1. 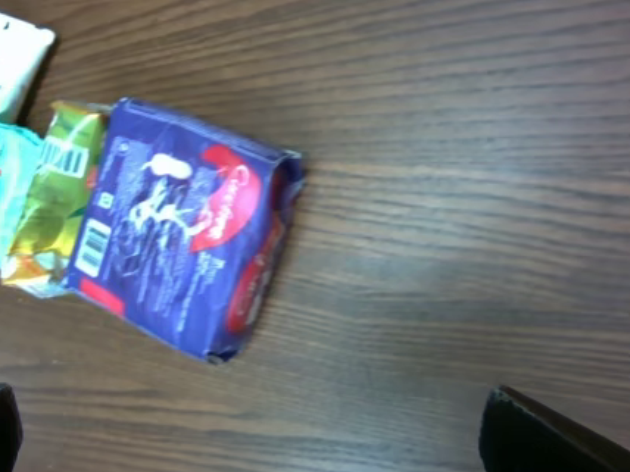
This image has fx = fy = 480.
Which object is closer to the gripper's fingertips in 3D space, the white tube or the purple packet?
the purple packet
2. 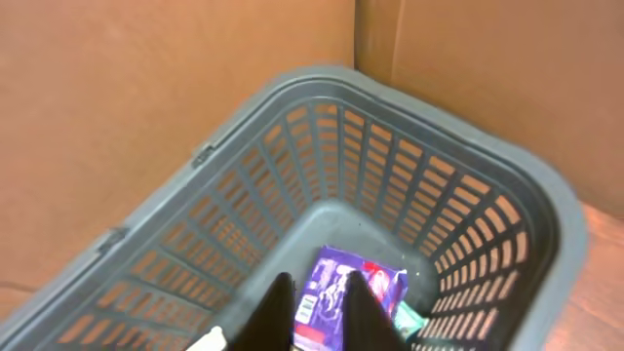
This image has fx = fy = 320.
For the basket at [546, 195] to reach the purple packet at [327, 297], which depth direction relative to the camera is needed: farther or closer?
farther
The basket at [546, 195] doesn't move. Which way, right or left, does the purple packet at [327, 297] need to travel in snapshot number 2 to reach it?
right
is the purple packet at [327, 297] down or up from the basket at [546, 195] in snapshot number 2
down
